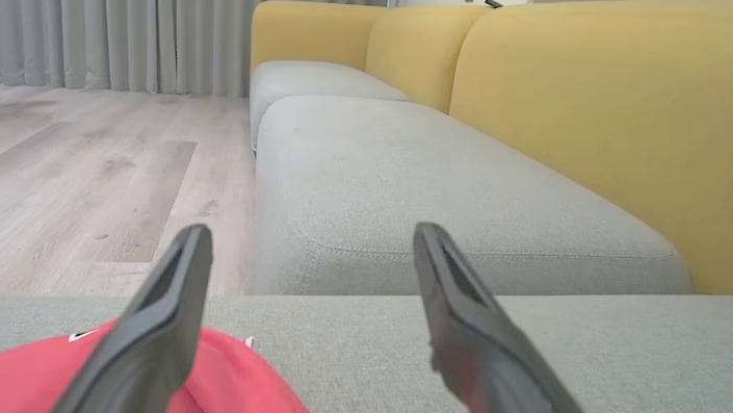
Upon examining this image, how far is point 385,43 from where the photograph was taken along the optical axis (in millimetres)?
2394

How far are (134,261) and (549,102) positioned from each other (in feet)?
3.333

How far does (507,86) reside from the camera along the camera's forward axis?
1.331 metres

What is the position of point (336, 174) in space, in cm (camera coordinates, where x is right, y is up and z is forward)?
(-4.7, 5.0, 79.6)

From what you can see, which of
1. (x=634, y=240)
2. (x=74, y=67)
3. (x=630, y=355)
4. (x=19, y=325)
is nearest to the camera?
(x=19, y=325)

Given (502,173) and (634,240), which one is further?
(502,173)

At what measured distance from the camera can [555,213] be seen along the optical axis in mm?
736

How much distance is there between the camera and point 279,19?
2.797m

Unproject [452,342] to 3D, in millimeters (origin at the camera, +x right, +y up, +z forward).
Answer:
(14, -23, 86)

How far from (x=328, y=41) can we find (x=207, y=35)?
1066 millimetres

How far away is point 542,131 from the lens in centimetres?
117.0

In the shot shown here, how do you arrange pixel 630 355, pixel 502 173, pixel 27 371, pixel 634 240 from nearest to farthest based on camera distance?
pixel 27 371 < pixel 630 355 < pixel 634 240 < pixel 502 173

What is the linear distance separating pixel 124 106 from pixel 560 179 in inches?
103.83

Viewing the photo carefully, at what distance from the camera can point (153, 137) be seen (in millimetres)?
2231

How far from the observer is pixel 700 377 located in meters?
0.361

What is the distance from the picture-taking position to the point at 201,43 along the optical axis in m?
3.351

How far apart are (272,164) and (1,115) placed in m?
2.157

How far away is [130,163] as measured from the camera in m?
1.845

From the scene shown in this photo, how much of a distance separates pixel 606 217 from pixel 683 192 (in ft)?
0.475

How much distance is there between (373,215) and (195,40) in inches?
123.25

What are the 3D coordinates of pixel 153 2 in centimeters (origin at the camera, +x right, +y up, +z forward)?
(-139.9, 134.8, 319.3)

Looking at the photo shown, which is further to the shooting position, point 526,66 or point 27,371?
point 526,66
